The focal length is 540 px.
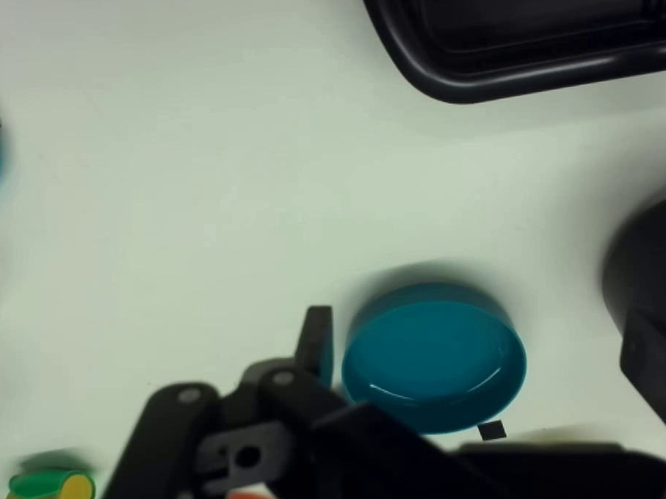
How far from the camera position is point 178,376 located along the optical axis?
384 mm

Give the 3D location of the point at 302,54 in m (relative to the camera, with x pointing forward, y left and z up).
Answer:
(0.262, 0.014, 0.094)

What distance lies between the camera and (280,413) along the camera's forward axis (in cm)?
10.7

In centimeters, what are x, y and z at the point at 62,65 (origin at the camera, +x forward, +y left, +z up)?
(27.2, 13.0, 8.9)

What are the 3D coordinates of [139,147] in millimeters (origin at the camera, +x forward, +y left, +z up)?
(292, 101, 54)

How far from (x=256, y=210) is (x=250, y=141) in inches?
1.62

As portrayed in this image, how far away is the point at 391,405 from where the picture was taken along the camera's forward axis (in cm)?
37.0

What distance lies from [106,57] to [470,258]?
0.220 metres

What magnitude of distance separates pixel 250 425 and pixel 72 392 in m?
0.338

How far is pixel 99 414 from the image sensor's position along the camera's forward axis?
0.410m

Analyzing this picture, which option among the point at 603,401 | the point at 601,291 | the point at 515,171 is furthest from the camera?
the point at 603,401

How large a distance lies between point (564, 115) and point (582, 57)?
0.145ft

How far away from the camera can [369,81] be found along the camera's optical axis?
266 mm

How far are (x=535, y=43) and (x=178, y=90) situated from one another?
173 mm

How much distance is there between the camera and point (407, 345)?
13.81 inches

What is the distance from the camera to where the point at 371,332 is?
34.3cm

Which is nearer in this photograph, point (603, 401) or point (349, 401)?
point (349, 401)

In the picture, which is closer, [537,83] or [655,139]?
[537,83]

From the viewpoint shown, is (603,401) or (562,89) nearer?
(562,89)

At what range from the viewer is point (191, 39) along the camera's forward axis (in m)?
0.261

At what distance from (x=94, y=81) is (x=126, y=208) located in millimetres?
70

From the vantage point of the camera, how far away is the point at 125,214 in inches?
12.38

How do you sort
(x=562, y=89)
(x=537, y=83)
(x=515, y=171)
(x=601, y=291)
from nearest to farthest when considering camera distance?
(x=537, y=83) < (x=562, y=89) < (x=515, y=171) < (x=601, y=291)
